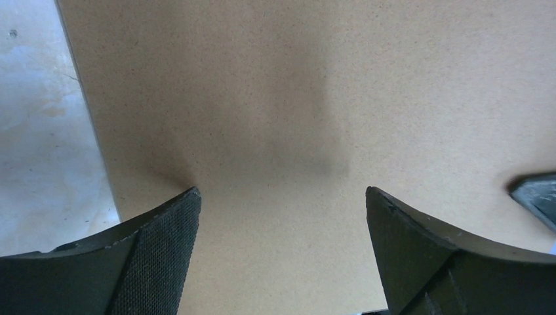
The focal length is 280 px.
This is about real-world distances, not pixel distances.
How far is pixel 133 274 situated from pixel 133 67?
8.8cm

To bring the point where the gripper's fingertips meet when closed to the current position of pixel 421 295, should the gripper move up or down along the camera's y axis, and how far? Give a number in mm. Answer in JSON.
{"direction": "down", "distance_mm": 25}

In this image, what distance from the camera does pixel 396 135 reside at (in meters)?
0.161

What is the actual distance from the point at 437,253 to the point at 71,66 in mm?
151

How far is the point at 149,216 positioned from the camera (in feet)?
0.333

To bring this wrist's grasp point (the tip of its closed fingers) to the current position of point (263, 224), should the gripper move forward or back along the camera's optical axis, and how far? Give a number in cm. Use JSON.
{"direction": "forward", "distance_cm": 2.3}

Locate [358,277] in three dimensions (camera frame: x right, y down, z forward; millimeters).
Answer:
(55, 87, 205)

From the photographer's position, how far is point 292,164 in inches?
6.24

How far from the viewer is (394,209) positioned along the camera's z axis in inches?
4.41

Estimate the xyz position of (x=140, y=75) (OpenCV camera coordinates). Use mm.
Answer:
(-64, -37, 126)

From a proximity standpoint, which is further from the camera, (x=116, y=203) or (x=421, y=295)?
(x=116, y=203)

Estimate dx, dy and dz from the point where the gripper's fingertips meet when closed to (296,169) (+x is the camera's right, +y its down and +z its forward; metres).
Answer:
(0.008, -0.012, 0.011)

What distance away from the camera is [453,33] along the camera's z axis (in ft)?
0.471

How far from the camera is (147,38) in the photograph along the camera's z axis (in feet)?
0.397

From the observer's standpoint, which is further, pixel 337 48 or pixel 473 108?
pixel 473 108

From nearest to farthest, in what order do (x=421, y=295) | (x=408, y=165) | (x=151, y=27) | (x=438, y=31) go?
(x=421, y=295) < (x=151, y=27) < (x=438, y=31) < (x=408, y=165)

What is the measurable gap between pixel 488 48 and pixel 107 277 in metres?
0.193

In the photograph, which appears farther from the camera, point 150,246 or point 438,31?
point 438,31

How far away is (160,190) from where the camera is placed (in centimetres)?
15.0

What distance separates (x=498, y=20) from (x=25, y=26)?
0.210 meters

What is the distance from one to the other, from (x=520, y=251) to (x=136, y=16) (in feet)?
0.504

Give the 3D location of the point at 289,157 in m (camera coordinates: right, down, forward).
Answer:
(0.004, 0.000, 0.157)

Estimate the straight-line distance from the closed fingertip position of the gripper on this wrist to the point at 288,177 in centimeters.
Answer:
1.5

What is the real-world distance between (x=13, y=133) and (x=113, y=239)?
2.65 inches

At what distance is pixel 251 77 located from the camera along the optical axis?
13.7 centimetres

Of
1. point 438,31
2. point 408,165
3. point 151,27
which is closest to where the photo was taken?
point 151,27

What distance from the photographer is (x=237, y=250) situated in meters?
0.177
